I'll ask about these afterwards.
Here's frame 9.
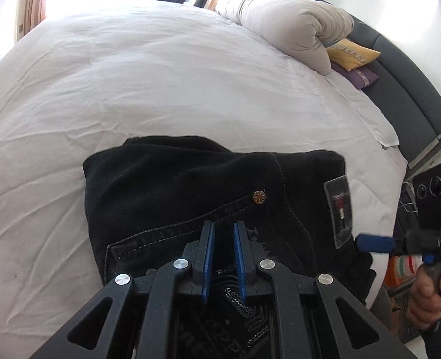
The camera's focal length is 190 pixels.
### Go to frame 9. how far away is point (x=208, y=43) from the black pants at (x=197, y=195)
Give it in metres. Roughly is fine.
approx. 0.58 m

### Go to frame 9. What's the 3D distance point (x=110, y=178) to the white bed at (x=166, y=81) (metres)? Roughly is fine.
approx. 0.22 m

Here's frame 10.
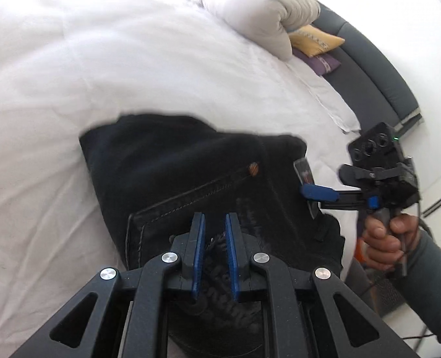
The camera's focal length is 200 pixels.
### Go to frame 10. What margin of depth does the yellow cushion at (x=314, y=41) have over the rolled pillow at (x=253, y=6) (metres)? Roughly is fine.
approx. 0.42 m

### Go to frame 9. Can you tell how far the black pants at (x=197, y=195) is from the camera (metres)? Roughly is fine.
approx. 0.16 m

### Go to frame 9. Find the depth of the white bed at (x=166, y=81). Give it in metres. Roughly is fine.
approx. 0.29 m

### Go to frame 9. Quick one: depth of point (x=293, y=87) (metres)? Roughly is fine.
approx. 0.55 m

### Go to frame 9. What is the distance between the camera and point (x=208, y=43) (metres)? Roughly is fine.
approx. 0.51 m

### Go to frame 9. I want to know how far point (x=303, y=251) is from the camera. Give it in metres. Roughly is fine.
approx. 0.17 m

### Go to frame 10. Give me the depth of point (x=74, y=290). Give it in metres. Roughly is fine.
approx. 0.10 m

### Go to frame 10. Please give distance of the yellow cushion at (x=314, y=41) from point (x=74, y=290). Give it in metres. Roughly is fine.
approx. 1.84 m

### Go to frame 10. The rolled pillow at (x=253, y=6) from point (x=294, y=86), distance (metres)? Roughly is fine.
approx. 0.53 m

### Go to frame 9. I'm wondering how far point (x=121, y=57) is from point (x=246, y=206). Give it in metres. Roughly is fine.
approx. 0.37 m

